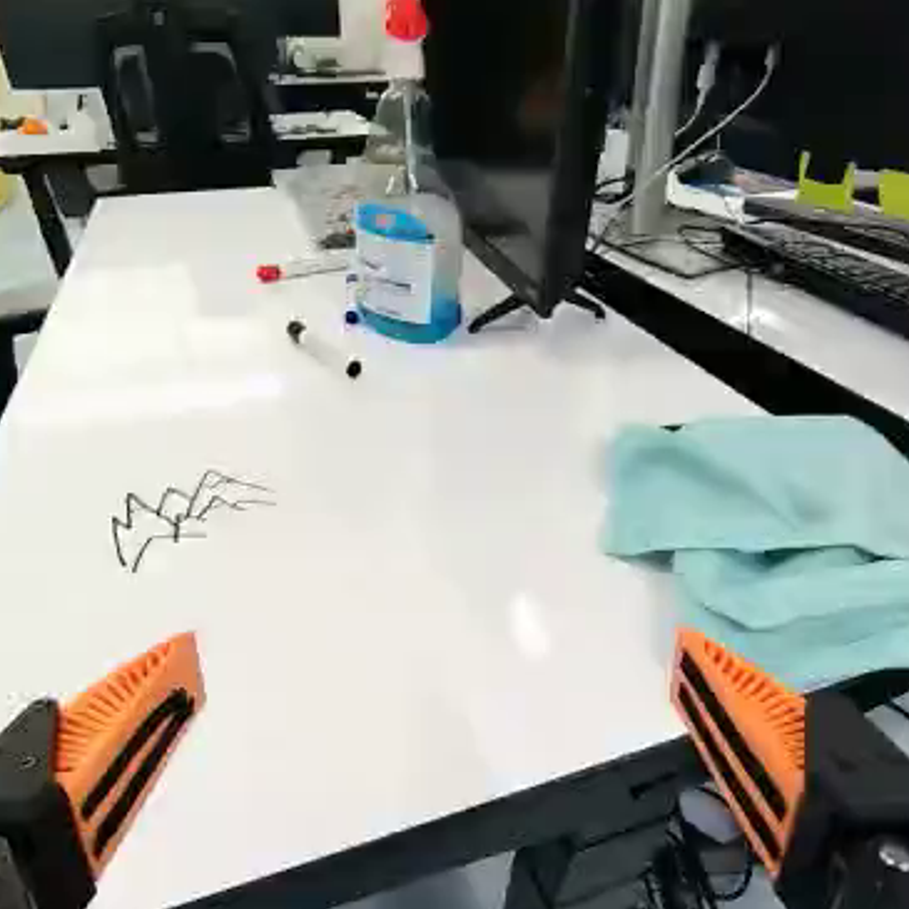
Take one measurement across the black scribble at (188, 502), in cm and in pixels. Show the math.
Actual span ~ 8.7 cm
Endpoints: (113, 541), (237, 478)
Span in the image = sqrt((237 - 113)**2 + (541 - 478)**2) = 139 px
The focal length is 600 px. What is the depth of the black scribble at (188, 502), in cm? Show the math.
Distance = focal length * actual span / span in the image = 600 * 8.7 / 139 = 37.6 cm
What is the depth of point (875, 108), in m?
0.577
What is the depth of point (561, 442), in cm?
45.5
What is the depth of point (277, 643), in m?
0.302
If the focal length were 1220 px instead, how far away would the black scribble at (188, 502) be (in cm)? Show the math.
Distance = focal length * actual span / span in the image = 1220 * 8.7 / 139 = 76.4 cm
